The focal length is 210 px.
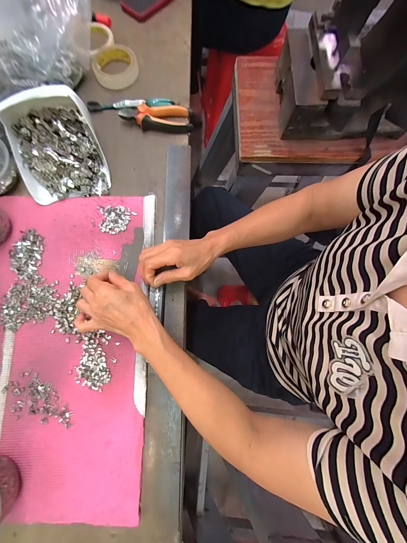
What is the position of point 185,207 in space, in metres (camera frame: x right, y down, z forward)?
(-0.038, -0.123, 0.419)

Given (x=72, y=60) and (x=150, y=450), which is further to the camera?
(x=72, y=60)

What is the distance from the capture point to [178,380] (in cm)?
27.1

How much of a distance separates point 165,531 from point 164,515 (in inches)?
0.74

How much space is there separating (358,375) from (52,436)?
427mm

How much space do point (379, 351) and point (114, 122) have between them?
1.937 feet

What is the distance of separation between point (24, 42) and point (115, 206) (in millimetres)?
357

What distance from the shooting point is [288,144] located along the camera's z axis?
515mm

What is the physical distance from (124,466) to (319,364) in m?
0.32

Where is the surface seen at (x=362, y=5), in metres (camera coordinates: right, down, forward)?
(0.257, -0.432, 0.383)

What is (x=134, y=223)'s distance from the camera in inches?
15.68

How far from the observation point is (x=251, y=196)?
64.2 centimetres

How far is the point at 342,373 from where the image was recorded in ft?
0.77

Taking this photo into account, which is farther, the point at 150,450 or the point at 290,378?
the point at 290,378

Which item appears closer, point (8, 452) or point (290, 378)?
point (8, 452)

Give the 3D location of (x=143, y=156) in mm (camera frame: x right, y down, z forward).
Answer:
(-129, -242, 455)

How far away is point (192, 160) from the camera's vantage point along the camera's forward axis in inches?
51.33

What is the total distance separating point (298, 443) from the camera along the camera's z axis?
23.4 centimetres

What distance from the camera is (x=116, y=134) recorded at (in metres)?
0.46

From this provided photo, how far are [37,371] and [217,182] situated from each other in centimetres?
104.1

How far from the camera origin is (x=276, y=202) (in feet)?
1.30
